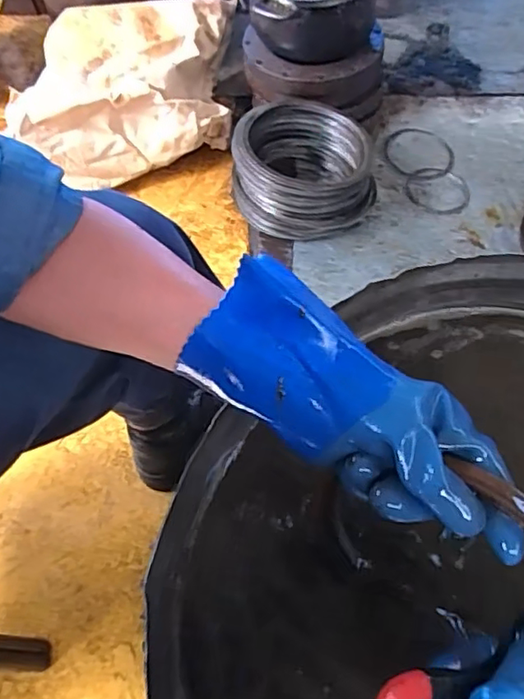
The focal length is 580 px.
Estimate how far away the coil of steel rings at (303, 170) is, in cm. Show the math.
Endpoints: (232, 182), (375, 182)
Actual span: about 23.8 cm
Apparent span = 375 - 232 = 143 px
Depth = focal length * actual span / apparent span = 580 * 23.8 / 143 = 96.5 cm
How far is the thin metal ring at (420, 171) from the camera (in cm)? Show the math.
Endpoints: (382, 154), (454, 154)
Actual span: about 13.8 cm
Apparent span = 454 - 382 = 72 px
Depth = focal length * actual span / apparent span = 580 * 13.8 / 72 = 111.2 cm
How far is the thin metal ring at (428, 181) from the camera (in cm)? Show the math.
Endpoints: (404, 191), (470, 191)
Actual span: about 12.1 cm
Apparent span = 470 - 404 = 66 px
Depth = focal length * actual span / apparent span = 580 * 12.1 / 66 = 106.3 cm
